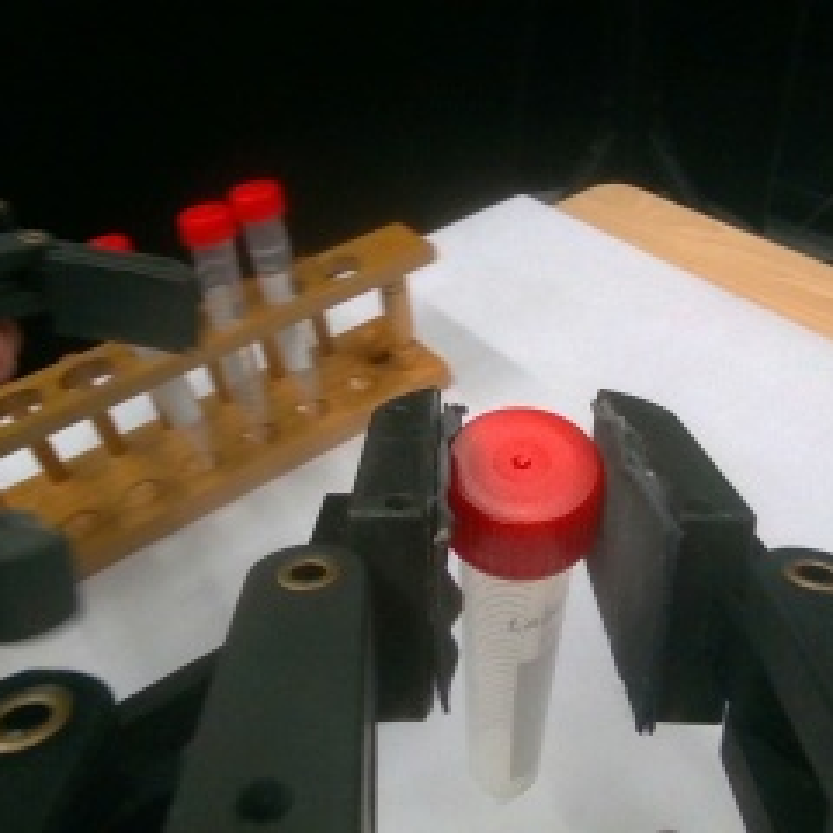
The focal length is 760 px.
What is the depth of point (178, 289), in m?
0.199
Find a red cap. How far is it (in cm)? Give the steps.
Pixel: (522, 456)
Edge pixels: (525, 411), (525, 577)
Apparent span = 577 - 411 = 166 px
Actual span: about 1.8 cm
Depth = focal length * actual span / apparent span = 760 * 1.8 / 166 = 8.2 cm
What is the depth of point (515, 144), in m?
1.494
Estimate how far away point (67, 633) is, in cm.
31.6
